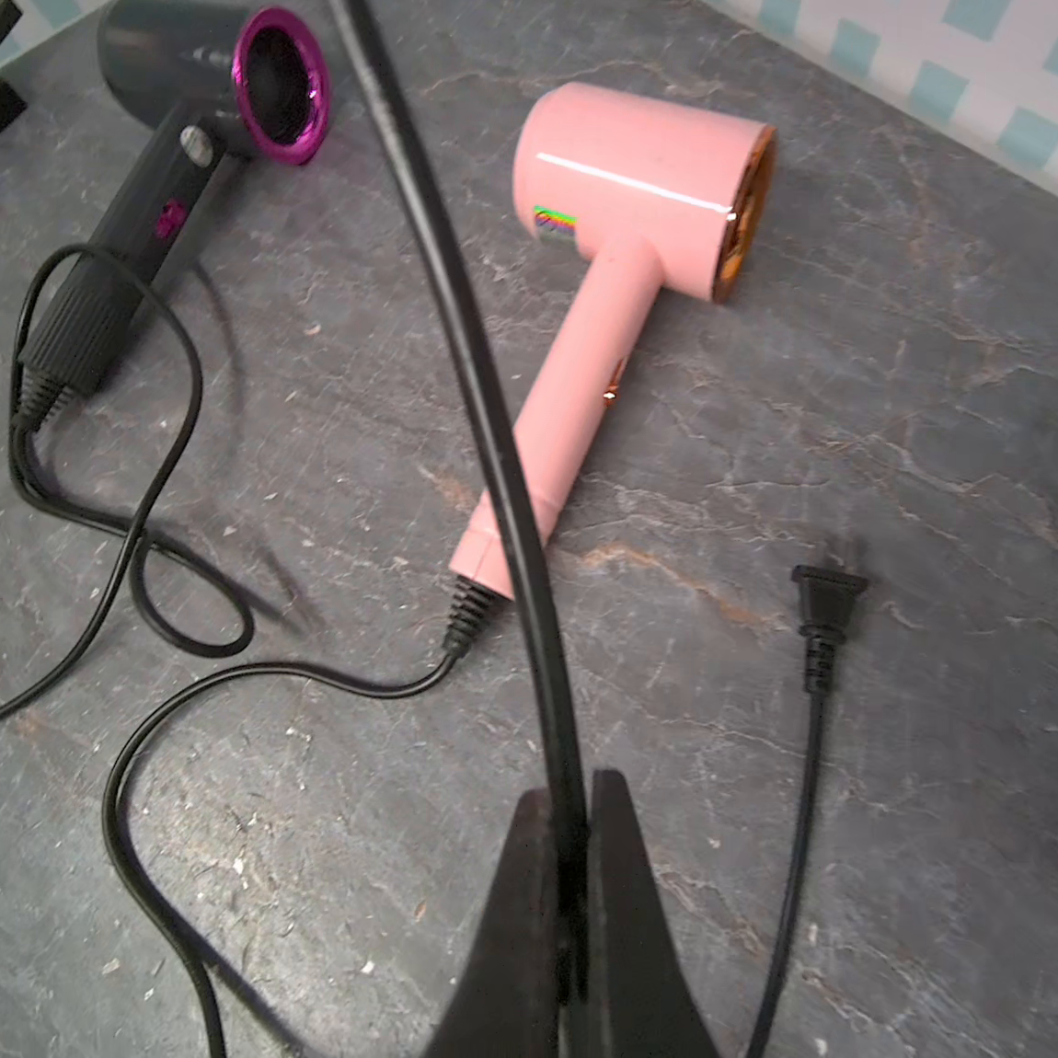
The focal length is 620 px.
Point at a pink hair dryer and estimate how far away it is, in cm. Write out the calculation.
Location: (638, 178)
Edges: (568, 493), (658, 101)
Apparent size = sqrt((658 - 568)**2 + (493 - 101)**2) = 402 px
Physical size ~ 17.2 cm
Depth = focal length * physical size / apparent size = 620 * 17.2 / 402 = 26.5 cm
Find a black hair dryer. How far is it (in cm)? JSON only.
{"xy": [214, 74], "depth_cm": 34.0}
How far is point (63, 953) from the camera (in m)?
0.24
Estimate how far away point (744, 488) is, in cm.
28.3
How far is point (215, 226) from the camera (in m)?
0.38
